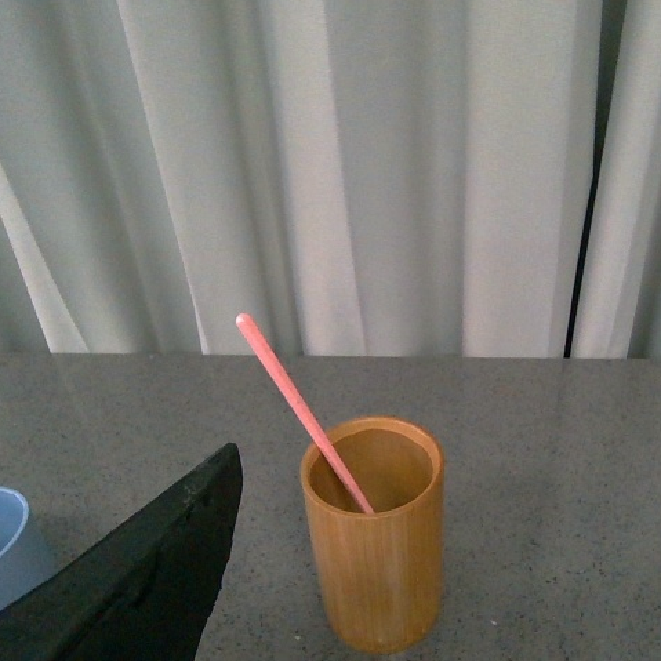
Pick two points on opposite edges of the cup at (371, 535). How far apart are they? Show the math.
True size ≈ 7.4 cm
Edges: (311, 535), (442, 535)
Size in pixels = 442 − 311 = 131 px
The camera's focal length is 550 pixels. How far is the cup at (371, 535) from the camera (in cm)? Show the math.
Distance from the camera = focal length × true size / size in pixels = 550 × 7.4 / 131 = 31.1 cm
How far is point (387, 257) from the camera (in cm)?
59.0
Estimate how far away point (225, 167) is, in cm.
54.8
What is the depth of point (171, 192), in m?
0.544
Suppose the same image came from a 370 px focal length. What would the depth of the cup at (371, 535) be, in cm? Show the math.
Distance from the camera = focal length × true size / size in pixels = 370 × 7.4 / 131 = 20.9 cm
